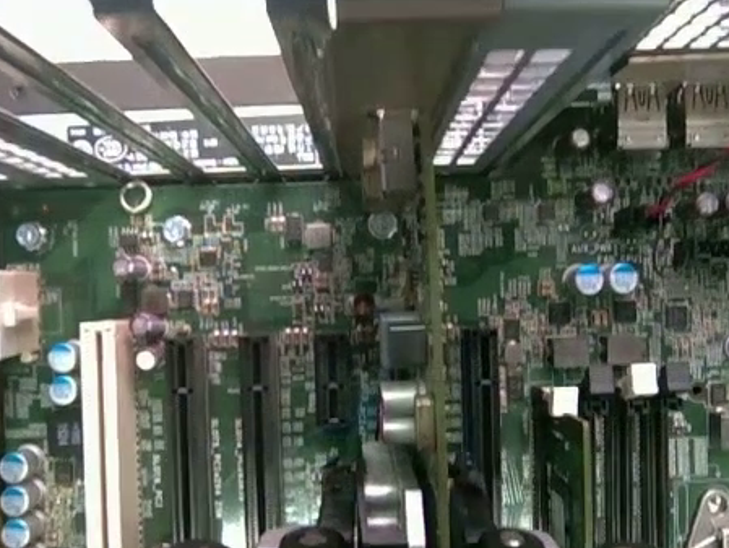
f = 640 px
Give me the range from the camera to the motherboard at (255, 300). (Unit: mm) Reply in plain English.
Relative to the camera, the motherboard at (255, 300) sits at a depth of 182 mm.
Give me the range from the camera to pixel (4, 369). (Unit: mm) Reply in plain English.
Relative to the camera, pixel (4, 369) sits at a depth of 180 mm.
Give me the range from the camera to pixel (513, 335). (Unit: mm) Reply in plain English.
Relative to the camera, pixel (513, 335) sits at a depth of 181 mm.
